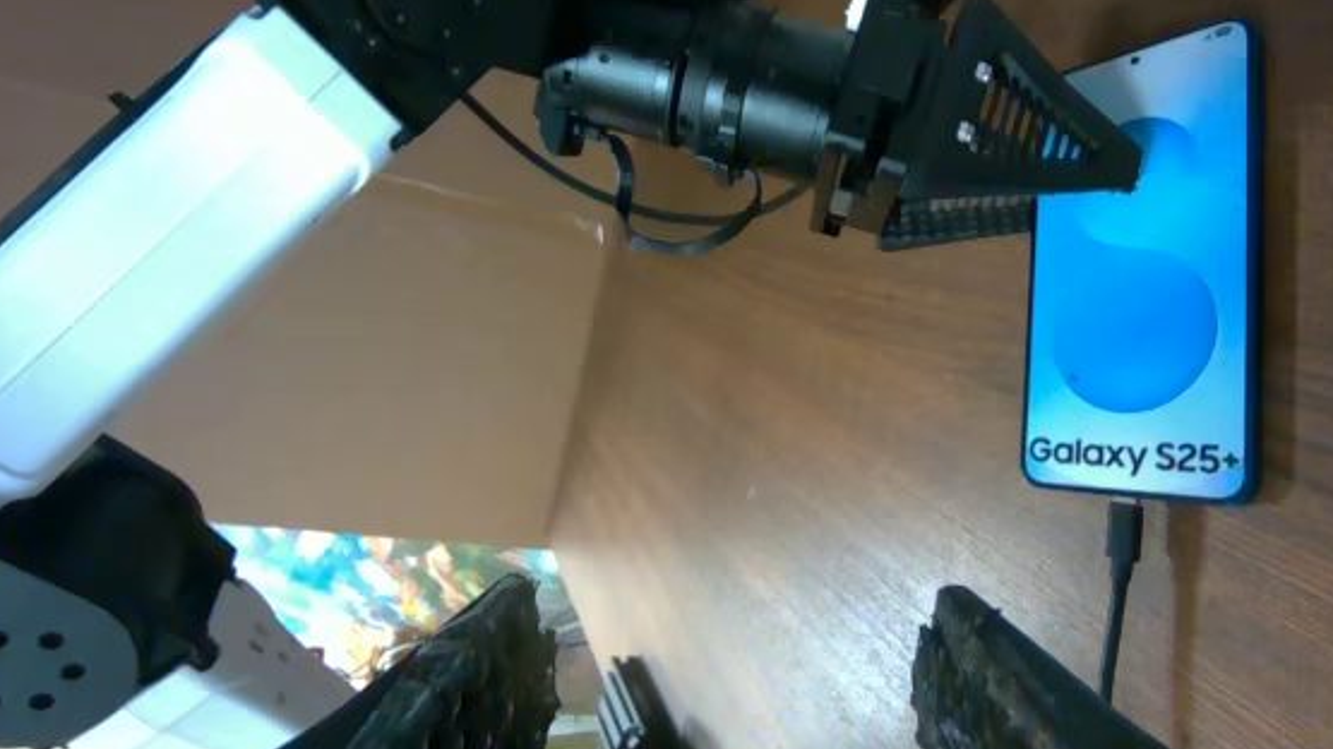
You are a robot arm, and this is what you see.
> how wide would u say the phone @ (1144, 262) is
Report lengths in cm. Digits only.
8
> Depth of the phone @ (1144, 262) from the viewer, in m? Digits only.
0.27
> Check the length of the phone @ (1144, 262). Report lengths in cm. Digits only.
16
